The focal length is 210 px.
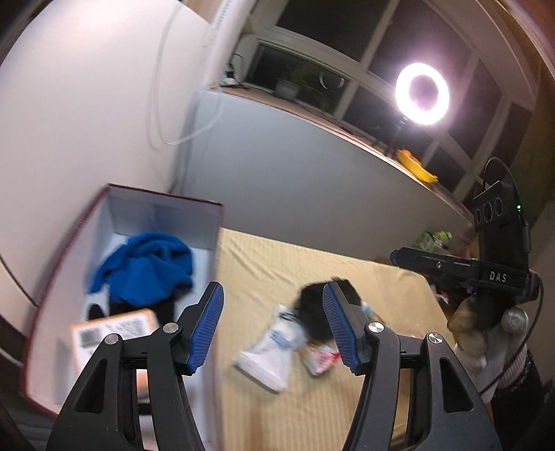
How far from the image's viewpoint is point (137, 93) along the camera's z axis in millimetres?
225

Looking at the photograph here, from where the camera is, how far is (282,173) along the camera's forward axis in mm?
699

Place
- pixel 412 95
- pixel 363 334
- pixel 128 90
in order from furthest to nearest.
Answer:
pixel 412 95, pixel 128 90, pixel 363 334

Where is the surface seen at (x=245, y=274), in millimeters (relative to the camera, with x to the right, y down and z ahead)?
(-47, 73, 347)

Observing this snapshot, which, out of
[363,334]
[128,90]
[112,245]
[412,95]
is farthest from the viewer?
[412,95]

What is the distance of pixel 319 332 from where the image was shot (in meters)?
0.280

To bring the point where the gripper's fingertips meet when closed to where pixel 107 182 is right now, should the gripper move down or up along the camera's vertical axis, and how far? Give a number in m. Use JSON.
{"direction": "up", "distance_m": 0.107}

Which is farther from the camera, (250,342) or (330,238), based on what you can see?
(330,238)

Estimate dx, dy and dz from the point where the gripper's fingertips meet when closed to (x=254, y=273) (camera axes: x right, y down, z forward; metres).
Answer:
(-0.032, 0.038, 0.224)

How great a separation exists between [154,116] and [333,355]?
0.523m

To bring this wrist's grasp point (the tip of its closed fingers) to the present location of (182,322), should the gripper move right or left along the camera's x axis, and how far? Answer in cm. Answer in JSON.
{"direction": "left", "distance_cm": 3.8}

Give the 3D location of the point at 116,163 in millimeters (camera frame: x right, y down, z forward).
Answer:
(-246, -104, 254)

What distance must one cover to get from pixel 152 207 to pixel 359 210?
742mm

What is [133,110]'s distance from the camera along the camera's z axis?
238 mm

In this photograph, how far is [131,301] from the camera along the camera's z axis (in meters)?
0.202

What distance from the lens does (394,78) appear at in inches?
39.78

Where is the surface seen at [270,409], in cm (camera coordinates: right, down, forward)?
(-0.4, 22.1, 19.5)

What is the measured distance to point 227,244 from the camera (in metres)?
0.383

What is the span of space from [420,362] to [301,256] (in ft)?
1.209

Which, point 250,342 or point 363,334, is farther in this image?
point 250,342

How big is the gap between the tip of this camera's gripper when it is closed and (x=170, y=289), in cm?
17.1

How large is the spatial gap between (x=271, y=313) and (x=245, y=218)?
1.780ft

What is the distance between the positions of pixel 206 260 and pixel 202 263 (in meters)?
0.011

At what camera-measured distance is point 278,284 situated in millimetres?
355

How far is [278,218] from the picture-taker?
81.7 centimetres

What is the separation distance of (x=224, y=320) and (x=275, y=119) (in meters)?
0.560

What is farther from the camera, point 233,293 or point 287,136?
point 287,136
